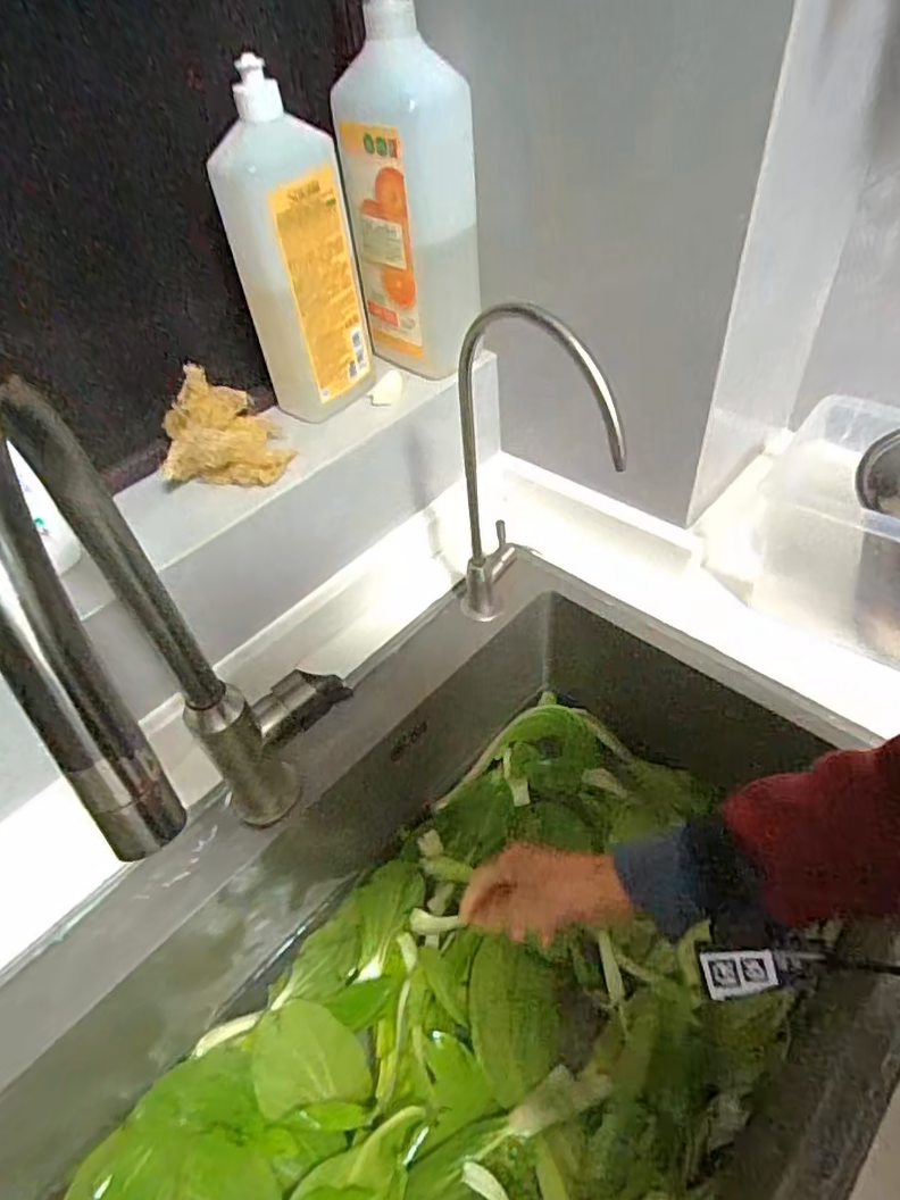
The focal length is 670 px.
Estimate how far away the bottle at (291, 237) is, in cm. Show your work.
Edges: (244, 52), (335, 413)
Real span: about 28.6 cm
Span in pixels = sqrt((335 - 244)^2 + (413 - 52)^2) = 372 px
Depth = focal length * real span / span in pixels = 670 * 28.6 / 372 = 51.5 cm
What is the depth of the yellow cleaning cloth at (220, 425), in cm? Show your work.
Edges: (166, 452), (294, 452)
Real span: about 10.0 cm
Span in pixels = 294 - 166 = 128 px
Depth = focal length * real span / span in pixels = 670 * 10.0 / 128 = 52.3 cm
